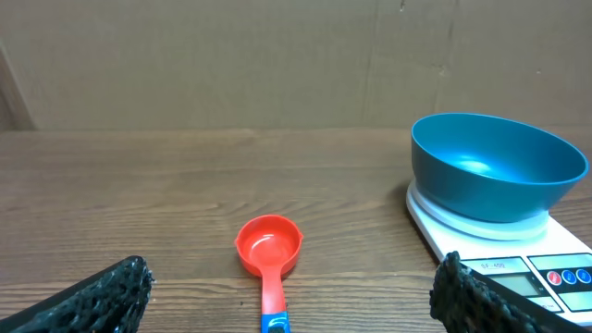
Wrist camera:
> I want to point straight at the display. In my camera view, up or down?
down
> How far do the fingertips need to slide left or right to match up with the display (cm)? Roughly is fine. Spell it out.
right twenty centimetres
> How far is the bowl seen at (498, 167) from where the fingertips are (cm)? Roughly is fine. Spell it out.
thirty-nine centimetres
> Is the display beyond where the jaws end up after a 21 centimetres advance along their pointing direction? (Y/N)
N
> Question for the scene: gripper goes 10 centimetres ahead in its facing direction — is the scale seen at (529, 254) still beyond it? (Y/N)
Y
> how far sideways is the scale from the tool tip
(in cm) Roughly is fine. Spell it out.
right twenty-three centimetres
